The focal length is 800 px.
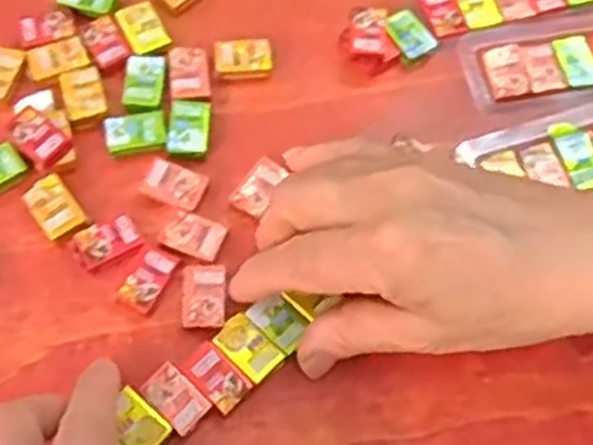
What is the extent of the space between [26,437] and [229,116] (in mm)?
166

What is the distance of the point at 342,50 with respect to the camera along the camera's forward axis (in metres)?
0.374

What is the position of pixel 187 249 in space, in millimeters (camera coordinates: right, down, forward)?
(-44, 11, 327)

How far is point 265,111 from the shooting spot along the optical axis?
0.361 m

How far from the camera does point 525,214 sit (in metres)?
0.270

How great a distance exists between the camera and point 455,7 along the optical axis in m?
0.377

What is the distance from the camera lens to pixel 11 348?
1.036 feet

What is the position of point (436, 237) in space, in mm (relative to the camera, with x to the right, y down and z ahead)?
(45, 5, 261)

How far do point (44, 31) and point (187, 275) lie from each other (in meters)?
0.134

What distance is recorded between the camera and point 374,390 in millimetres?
322

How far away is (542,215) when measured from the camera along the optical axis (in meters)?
0.270

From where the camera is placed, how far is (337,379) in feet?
1.058

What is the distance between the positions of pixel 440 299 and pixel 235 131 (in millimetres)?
135

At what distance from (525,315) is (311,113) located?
143 mm

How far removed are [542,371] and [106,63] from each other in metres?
0.227

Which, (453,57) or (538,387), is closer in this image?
(538,387)

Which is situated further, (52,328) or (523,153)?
(523,153)

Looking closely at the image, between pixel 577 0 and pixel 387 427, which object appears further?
pixel 577 0

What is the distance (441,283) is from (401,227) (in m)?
0.022

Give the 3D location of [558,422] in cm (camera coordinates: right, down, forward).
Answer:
(10.2, 7.8, 31.7)

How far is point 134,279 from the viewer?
0.321 meters

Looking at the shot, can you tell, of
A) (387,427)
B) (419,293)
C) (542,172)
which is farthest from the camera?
(542,172)

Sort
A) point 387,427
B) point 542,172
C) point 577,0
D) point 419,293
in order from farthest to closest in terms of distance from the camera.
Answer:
1. point 577,0
2. point 542,172
3. point 387,427
4. point 419,293
